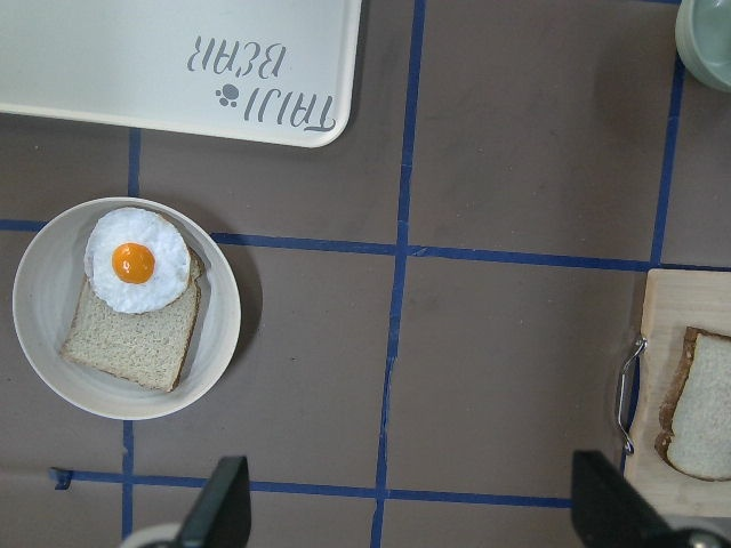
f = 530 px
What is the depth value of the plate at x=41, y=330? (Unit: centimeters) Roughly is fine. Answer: 48 centimeters.
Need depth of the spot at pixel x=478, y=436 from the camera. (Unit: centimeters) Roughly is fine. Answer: 51 centimeters.
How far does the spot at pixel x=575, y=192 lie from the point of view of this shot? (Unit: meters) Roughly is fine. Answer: 0.49 meters.
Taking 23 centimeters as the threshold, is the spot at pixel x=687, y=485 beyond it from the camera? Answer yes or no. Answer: Yes.
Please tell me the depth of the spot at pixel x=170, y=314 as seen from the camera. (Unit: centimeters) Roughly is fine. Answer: 47 centimeters.
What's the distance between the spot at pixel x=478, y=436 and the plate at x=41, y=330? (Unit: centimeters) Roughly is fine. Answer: 42 centimeters.
